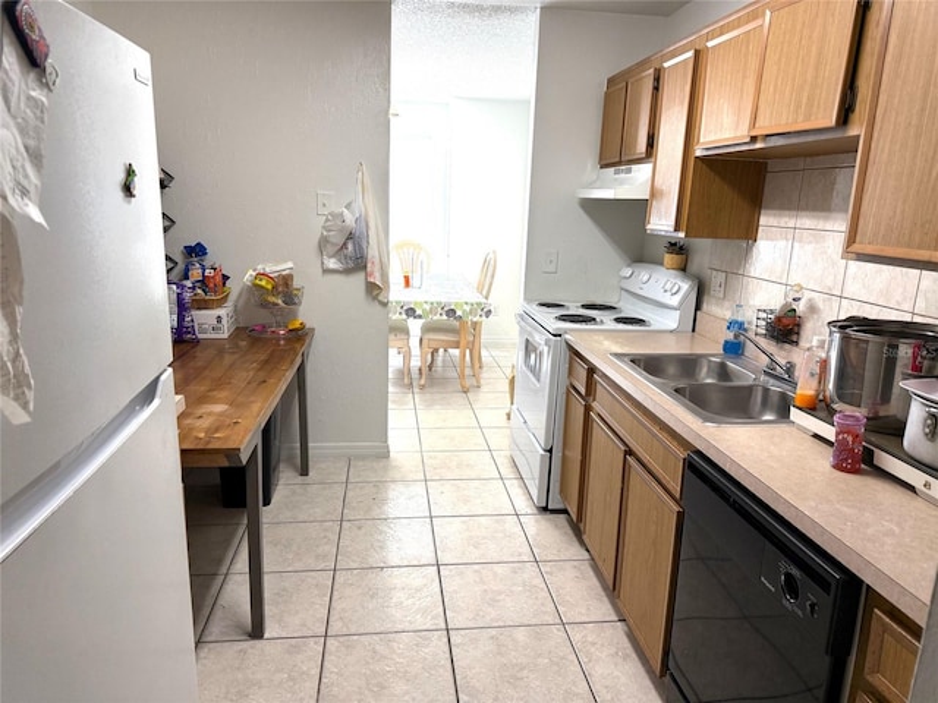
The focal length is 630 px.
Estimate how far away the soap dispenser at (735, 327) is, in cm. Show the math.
Opposite edges: (737, 304), (732, 356)
Real span: about 19.6 cm
Span in pixels = sqrt((737 - 732)^2 + (356 - 304)^2) = 52 px
Depth = focal length * real span / span in pixels = 630 * 19.6 / 52 = 237.5 cm
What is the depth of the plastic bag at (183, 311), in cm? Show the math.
Opposite edges: (179, 281), (186, 342)
Real span: about 27.5 cm
Span in pixels = sqrt((186 - 179)^2 + (342 - 281)^2) = 61 px
Depth = focal length * real span / span in pixels = 630 * 27.5 / 61 = 284.0 cm
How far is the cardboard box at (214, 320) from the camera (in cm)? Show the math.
Opposite edges: (194, 322), (235, 322)
Real span: about 19.6 cm
Span in pixels = 235 - 194 = 41 px
Depth = focal length * real span / span in pixels = 630 * 19.6 / 41 = 301.2 cm
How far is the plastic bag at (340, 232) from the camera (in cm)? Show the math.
Opposite edges: (349, 201), (349, 272)
Real span: about 34.7 cm
Span in pixels = 272 - 201 = 71 px
Depth = focal length * real span / span in pixels = 630 * 34.7 / 71 = 307.9 cm
